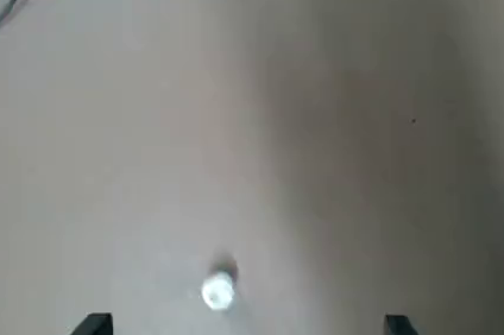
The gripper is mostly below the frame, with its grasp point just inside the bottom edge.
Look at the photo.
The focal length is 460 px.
Q1. Along the approach axis only, how far from the fingertips to the vitamin container at (216, 290)? Spell it out.
A1. Thirty-five centimetres.

Q2. Which side of the fingers is the vitamin container at (216, 290) on, and how far over? Spell it out.
A2. Six centimetres left.

